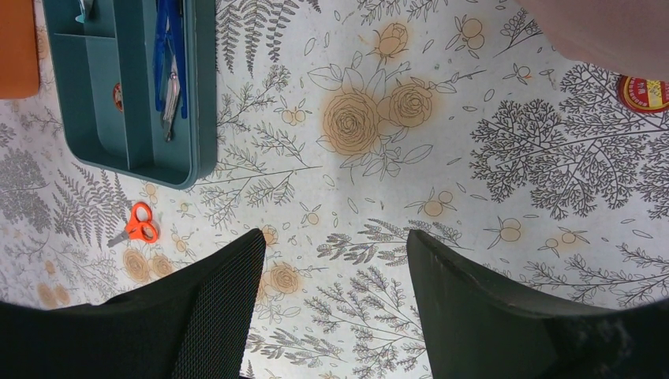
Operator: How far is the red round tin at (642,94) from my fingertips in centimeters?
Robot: 15.9
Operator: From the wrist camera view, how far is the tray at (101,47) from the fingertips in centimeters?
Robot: 29.4
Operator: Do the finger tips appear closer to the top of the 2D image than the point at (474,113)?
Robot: no
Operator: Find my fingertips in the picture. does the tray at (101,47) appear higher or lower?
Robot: higher
